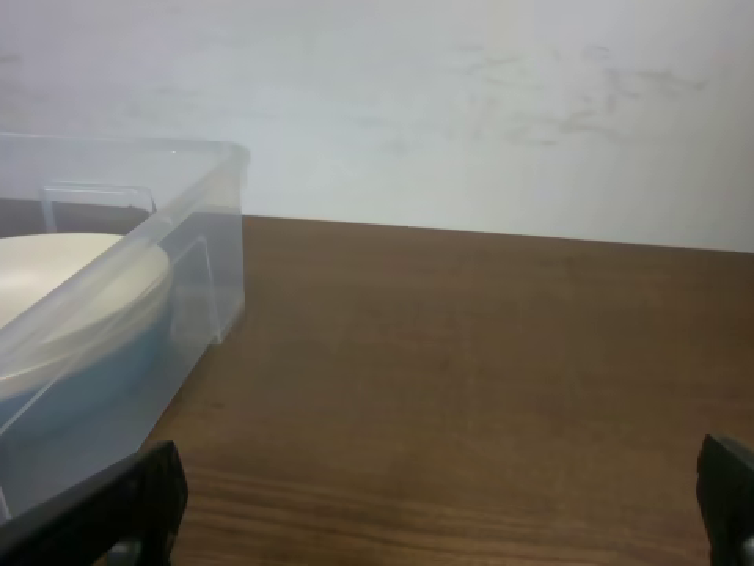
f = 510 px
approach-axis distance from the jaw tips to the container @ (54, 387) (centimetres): 10.9
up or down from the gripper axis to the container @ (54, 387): down
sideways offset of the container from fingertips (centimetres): left: 16.5
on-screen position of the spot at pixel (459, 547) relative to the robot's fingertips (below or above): below
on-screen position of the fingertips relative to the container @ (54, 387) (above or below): below
